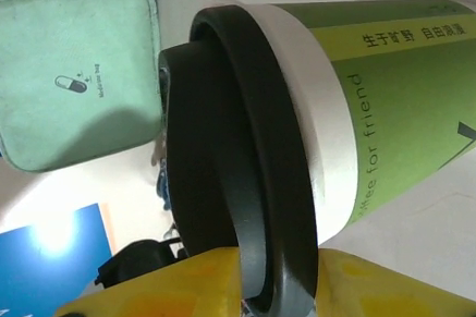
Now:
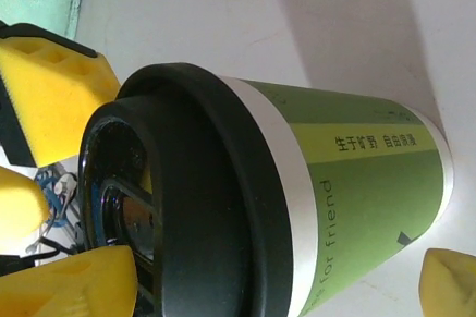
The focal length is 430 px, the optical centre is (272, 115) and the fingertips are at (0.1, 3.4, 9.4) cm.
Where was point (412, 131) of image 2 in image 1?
[459, 20]
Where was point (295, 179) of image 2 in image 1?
[316, 74]
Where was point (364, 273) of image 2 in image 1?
[431, 171]
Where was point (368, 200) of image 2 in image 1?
[408, 90]
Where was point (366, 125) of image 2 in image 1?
[400, 21]
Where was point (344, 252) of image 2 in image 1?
[390, 142]
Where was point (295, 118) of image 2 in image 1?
[317, 23]
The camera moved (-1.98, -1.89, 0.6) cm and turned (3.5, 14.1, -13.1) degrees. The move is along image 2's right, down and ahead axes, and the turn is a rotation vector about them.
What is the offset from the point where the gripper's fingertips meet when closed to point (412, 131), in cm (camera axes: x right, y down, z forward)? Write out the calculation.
Same point in image 1: (459, 20)
Lens distortion: small
Without the rotation = (459, 20) rotated by (-3.5, -14.1, 13.1) degrees = (355, 83)
Shift in x = 355 - 412 = -57 px
Pixels from centre = 355 - 272 = 83 px
Depth = (focal length · move right - pixels from centre · move ahead) / shift = (430 · (-1.98) - 83 · 0.6) / (-57) = (-851.4 - 49.8) / (-57) = -901.2 / (-57) = 15.8 cm
Right of the camera = (x - centre x) · depth / focal length = (412 - 272) · 15.8 / 430 = 5.1 cm
Down from the camera = (y - centre y) · depth / focal length = (131 - 115) · 15.8 / 430 = 0.6 cm
Offset = (right, down, depth) - fingertips = (5.1, 0.6, 15.8) - (0.1, 3.4, 9.4) = (5.0, -2.8, 6.4) cm
Between the fingers? no
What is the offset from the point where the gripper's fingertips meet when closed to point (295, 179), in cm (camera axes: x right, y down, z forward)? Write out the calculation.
Same point in image 1: (316, 74)
Lens distortion: small
Without the rotation = (316, 74) rotated by (-3.5, -14.1, 13.1) degrees = (216, 99)
Shift in y = 99 - 179 = -80 px
Pixels from centre = 99 - 115 = -16 px
Depth = (focal length · move down - pixels from centre · move ahead) / shift = (430 · (-1.89) - (-16) · 0.6) / (-80) = (-812.7 - (-9.6)) / (-80) = -803.1 / (-80) = 10.0 cm
Right of the camera = (x - centre x) · depth / focal length = (295 - 272) · 10.0 / 430 = 0.5 cm
Down from the camera = (y - centre y) · depth / focal length = (179 - 115) · 10.0 / 430 = 1.5 cm
Offset = (right, down, depth) - fingertips = (0.5, 1.5, 10.0) - (0.1, 3.4, 9.4) = (0.4, -1.9, 0.6) cm
Between the fingers? maybe
